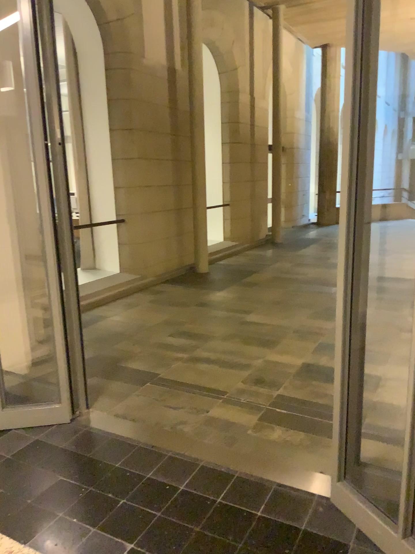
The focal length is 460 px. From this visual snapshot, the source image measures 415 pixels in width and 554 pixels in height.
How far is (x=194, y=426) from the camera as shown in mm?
2766

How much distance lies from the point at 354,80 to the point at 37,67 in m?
1.69

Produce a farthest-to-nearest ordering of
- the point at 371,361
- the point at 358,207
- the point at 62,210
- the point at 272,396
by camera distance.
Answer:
the point at 371,361 > the point at 272,396 > the point at 62,210 > the point at 358,207

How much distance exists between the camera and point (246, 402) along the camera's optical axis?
305 cm

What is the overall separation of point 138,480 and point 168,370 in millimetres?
1327

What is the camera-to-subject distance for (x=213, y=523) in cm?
200

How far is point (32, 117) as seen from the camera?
8.30 ft

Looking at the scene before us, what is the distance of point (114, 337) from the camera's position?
4.36m

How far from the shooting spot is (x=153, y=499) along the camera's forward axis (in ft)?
7.05

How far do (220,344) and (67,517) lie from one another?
223 centimetres

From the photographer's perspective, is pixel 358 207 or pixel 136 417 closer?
pixel 358 207

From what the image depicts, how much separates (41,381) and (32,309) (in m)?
0.62

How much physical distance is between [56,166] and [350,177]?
1636mm

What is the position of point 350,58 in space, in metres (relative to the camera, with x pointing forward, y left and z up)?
(1.68, -0.53, 0.78)

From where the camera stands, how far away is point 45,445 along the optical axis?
2613mm

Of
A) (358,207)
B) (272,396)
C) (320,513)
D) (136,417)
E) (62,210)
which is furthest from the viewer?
(272,396)

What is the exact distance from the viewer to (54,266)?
2656 millimetres

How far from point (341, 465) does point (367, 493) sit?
6.9 inches

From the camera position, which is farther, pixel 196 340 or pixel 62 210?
pixel 196 340

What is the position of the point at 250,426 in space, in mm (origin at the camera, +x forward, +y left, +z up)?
(2760, -266, -934)

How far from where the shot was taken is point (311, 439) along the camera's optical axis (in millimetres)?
2619

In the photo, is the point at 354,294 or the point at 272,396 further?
the point at 272,396

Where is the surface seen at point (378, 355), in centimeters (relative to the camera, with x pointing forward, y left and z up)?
(384, -144, -70)
